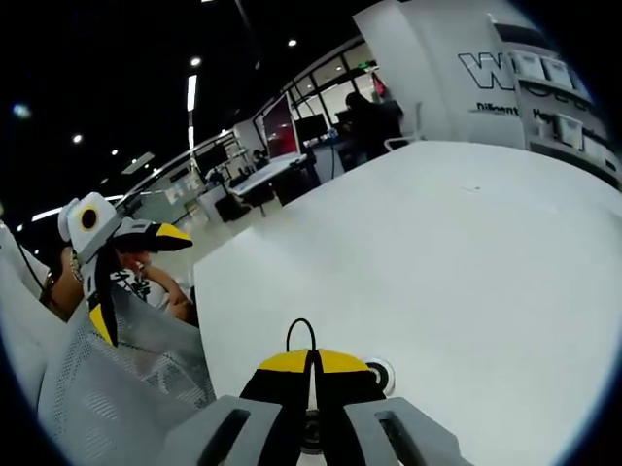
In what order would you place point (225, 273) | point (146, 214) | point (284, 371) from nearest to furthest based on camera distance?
point (284, 371)
point (225, 273)
point (146, 214)

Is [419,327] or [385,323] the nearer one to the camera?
[419,327]

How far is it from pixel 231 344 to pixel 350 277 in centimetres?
18.5

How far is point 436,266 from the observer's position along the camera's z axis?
228 millimetres

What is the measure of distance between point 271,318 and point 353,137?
2.003m

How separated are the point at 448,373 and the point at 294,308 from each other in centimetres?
19.7

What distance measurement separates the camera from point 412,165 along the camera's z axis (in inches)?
23.27

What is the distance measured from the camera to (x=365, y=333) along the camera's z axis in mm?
195

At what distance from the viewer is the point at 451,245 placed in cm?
24.7

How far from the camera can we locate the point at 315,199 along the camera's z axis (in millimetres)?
594

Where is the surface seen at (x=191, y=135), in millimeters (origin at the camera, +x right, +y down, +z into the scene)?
(-2731, -2527, 3518)

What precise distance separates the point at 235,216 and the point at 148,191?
2817 mm

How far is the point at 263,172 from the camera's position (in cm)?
74.1

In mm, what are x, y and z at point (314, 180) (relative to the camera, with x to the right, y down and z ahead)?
(3, -278, 812)

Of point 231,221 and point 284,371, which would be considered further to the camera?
point 231,221

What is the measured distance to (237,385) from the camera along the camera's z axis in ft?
0.594

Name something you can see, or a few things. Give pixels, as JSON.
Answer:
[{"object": "black rubber ring", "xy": [288, 340]}]

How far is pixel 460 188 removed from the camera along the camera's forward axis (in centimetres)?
36.3
